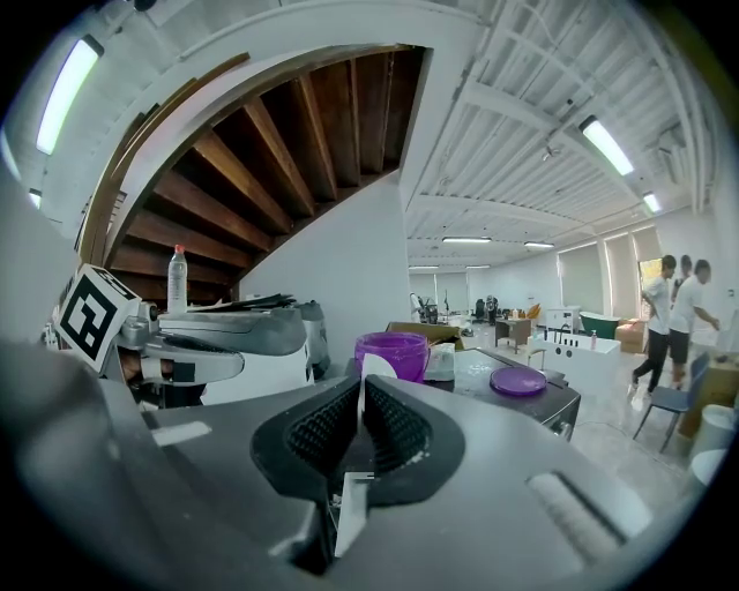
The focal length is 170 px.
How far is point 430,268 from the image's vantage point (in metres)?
4.468

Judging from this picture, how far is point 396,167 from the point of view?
5.242ft

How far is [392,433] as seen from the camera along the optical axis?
71mm

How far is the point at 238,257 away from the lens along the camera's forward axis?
1.374 m

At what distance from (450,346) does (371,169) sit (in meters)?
1.708

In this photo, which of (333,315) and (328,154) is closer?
(328,154)

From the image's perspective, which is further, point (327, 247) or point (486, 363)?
point (327, 247)

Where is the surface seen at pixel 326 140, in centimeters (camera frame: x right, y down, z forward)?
(-27.9, -105.6, 98.6)

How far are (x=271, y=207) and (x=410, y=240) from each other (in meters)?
3.328

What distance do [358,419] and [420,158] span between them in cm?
185.5

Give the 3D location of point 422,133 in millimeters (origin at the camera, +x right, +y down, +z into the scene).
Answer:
(431, -1218, 1045)

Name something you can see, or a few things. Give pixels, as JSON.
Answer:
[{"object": "white scoop", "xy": [377, 371]}]

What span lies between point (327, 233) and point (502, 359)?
1.590m

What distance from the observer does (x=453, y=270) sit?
431.4cm

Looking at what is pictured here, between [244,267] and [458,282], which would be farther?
[458,282]

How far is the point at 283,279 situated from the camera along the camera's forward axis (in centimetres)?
155.8

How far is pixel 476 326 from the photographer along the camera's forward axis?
464.3 centimetres

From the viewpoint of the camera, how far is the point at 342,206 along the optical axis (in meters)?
1.604
